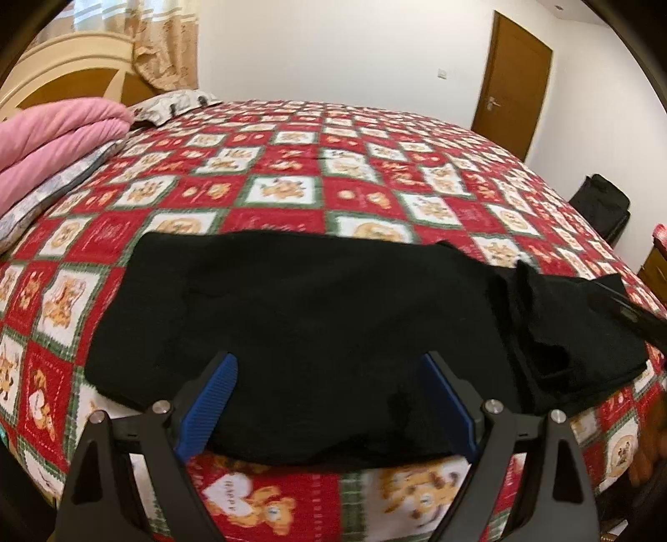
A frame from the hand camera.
How much is the distance from the spot at pixel [310, 395] to the spot at pixel [231, 444]?
a) 20.4 cm
b) 4.5 cm
c) 9.6 cm

b)

How much further away from here is the spot at pixel [373, 71] than the spot at pixel [216, 398]?
a) 289.8 cm
b) 146.5 cm

b)

What's the length of the vector from the spot at pixel [216, 398] to the spot at pixel [270, 89]?
a) 226.2 cm
b) 330.9 cm

a)

Using depth, how far is the spot at pixel [447, 246] from the spot at pixel [373, 71]?
a) 148.2 cm
b) 221.8 cm

b)

